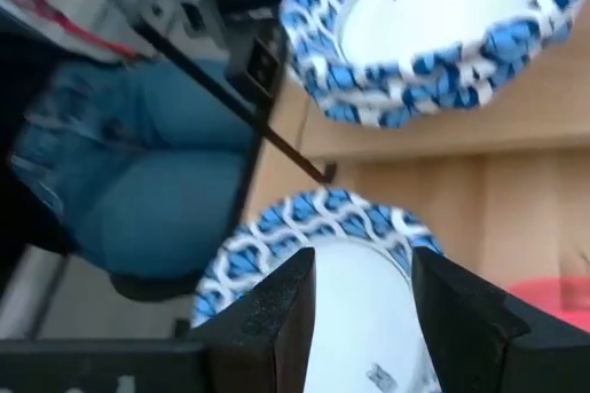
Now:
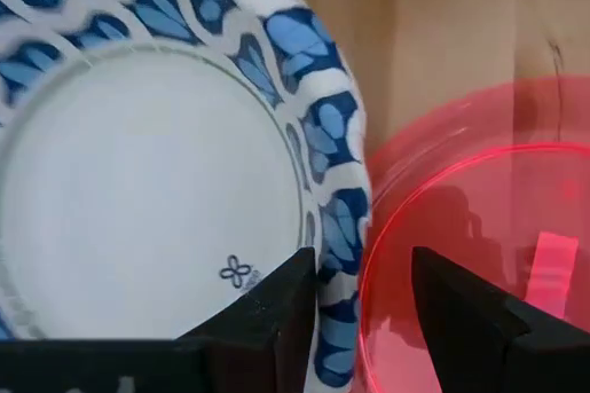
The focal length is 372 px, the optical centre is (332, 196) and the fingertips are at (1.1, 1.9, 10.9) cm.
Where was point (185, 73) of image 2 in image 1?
[364, 253]
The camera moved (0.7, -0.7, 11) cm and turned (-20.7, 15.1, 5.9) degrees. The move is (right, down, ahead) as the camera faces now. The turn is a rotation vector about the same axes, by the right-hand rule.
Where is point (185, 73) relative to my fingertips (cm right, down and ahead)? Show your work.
Same point in image 1: (364, 253)
Lens distortion: small
Corrected for the turn = (364, 253) rotated by (20.7, -15.1, -5.9) degrees = (263, 118)
Shift in x = 263 - 185 = 78 px
Pixels from centre = 263 - 332 = -69 px
Depth = (focal length * move right - pixels from centre * move ahead) / shift = (372 * 0.7 - (-69) * 11) / 78 = (260.4 - (-759)) / 78 = 1019.4 / 78 = 13.1 cm
Right of the camera = (x - centre x) * depth / focal length = (185 - 332) * 13.1 / 372 = -5.2 cm
Down from the camera = (y - centre y) * depth / focal length = (73 - 196) * 13.1 / 372 = -4.3 cm
Offset = (right, down, depth) - fingertips = (-5.2, -4.3, 13.1) - (1.1, 1.9, 10.9) = (-6.3, -6.2, 2.2) cm
Between the fingers? no
